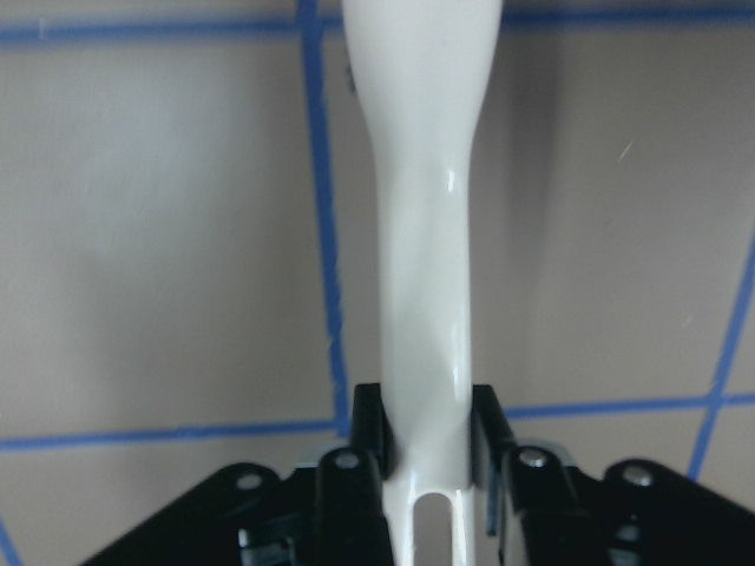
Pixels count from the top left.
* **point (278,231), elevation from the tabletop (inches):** 0.0
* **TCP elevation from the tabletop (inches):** 6.2
